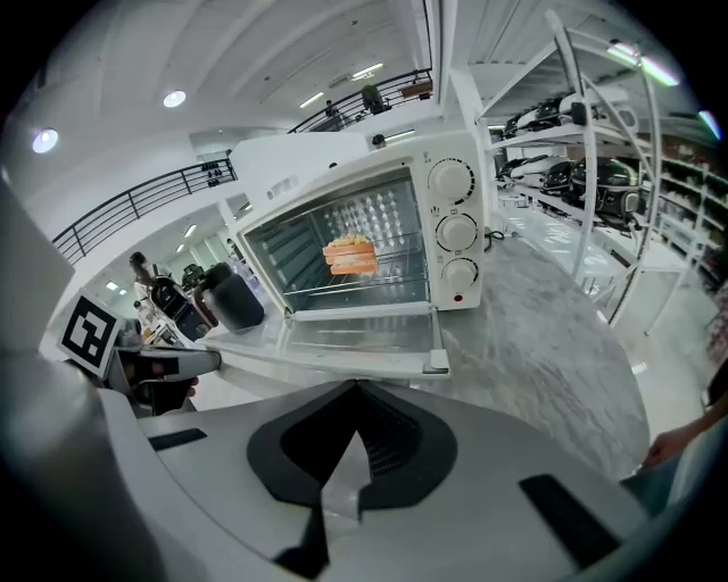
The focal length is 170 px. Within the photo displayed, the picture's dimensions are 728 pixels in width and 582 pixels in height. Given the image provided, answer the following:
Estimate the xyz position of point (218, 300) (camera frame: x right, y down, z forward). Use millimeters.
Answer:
(-383, 17, 387)

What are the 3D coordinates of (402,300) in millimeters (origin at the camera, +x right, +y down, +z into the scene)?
(84, 12, 331)

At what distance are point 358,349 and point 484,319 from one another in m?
0.22

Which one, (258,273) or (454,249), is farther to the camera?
(258,273)

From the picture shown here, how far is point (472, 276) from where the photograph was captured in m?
0.21

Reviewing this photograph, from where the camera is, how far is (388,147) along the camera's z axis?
156 mm

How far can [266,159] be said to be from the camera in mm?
3188

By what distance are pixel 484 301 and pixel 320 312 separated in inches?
13.24

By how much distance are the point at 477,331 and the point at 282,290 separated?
0.40 metres

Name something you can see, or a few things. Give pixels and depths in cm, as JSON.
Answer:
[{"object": "door", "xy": [365, 335], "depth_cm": 31.4}]

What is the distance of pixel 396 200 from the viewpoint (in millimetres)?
402

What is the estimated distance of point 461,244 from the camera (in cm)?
19.3

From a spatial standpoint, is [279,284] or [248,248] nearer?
[248,248]

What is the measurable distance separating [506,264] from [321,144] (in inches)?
168.93

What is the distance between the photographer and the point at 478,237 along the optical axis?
18.4 cm

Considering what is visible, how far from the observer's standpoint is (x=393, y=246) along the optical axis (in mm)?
478

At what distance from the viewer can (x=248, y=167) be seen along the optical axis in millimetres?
3349

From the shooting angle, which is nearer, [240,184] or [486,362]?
[486,362]
